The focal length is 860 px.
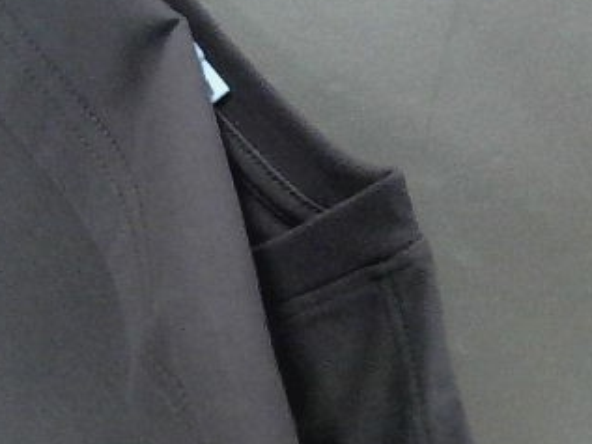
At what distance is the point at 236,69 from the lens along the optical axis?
227mm

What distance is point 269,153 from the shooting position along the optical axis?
222mm

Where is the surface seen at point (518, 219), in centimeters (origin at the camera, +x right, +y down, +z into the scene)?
(5.5, -0.1, 22.0)

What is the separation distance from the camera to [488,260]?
221mm

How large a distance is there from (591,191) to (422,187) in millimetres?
40

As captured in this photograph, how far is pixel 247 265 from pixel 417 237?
0.142 ft

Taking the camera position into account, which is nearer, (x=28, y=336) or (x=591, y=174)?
(x=591, y=174)

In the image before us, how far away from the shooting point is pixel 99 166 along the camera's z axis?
228mm

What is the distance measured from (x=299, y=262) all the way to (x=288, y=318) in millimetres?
14

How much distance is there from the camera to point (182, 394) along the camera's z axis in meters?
0.21

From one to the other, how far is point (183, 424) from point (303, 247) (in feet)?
0.18

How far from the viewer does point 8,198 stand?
0.24 meters

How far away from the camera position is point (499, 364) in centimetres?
22.0

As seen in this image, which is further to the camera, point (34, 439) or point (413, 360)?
point (34, 439)

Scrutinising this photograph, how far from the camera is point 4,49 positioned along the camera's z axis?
0.777 ft

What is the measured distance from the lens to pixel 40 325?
239mm

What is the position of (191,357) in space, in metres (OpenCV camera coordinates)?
(-0.026, 0.033, 0.210)

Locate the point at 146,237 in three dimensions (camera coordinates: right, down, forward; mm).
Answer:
(-38, 4, 219)

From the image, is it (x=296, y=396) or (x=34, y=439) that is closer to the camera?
(x=296, y=396)

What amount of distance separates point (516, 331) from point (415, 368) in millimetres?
29
